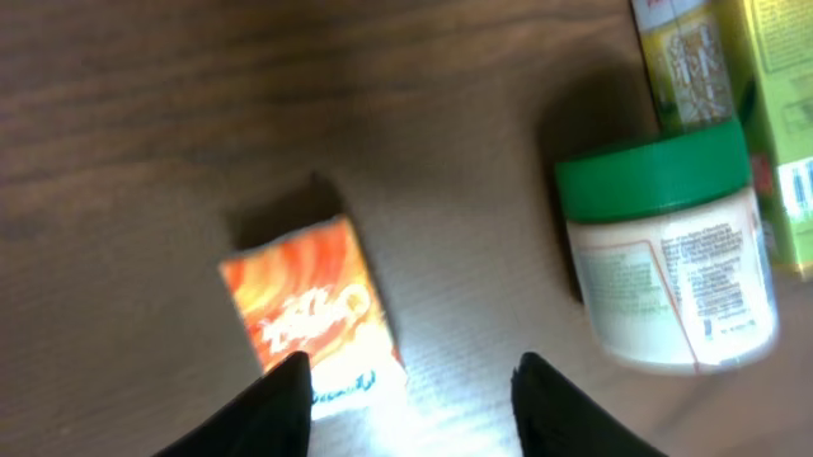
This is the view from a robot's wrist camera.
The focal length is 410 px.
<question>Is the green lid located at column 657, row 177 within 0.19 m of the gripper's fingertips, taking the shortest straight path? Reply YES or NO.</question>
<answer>YES</answer>
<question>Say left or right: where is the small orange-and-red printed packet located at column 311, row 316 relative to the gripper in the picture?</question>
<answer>left</answer>
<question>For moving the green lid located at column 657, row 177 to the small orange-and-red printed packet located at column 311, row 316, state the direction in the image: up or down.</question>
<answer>down</answer>
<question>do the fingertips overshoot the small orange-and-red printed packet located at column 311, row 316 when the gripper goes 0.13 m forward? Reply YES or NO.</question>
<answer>YES</answer>
